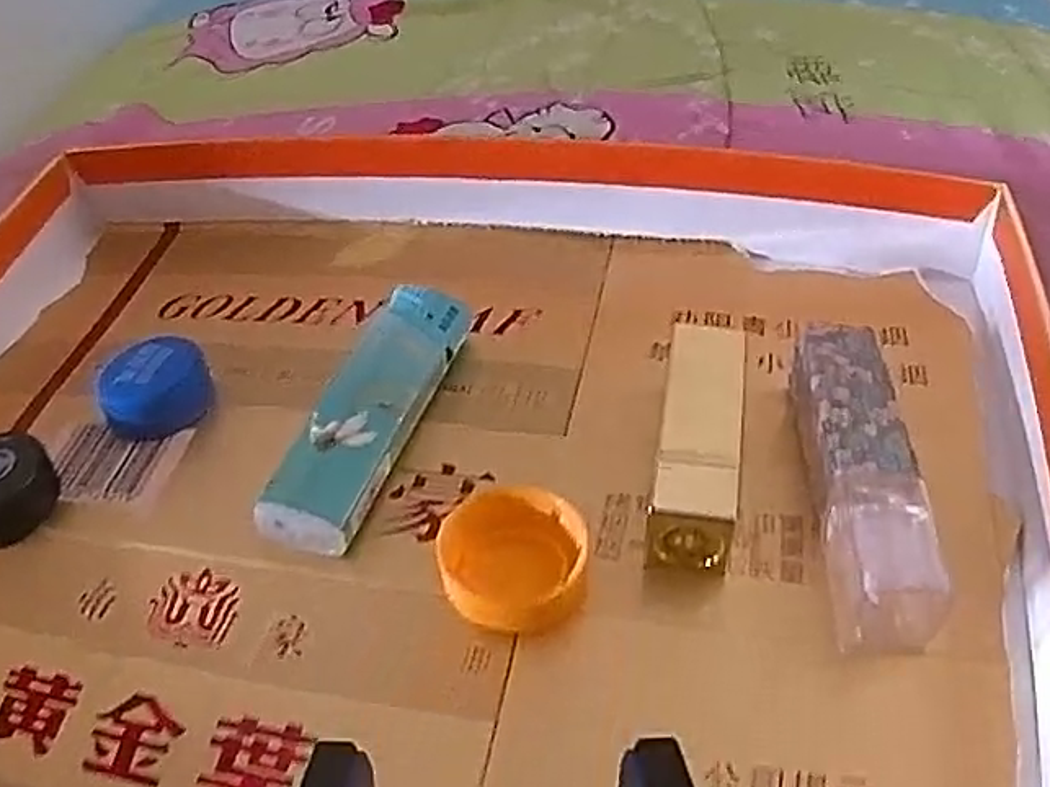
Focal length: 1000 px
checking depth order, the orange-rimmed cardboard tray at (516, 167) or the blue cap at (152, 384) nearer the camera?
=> It looks like the blue cap is nearer.
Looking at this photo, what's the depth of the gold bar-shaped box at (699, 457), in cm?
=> 20.5 cm from the camera.
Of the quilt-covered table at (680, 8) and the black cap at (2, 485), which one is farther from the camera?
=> My answer is the quilt-covered table.
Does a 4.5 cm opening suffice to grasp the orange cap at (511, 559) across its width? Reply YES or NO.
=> YES
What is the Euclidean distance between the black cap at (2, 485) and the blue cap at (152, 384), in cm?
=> About 4.6 cm.
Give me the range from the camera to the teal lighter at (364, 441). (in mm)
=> Its depth is about 224 mm.
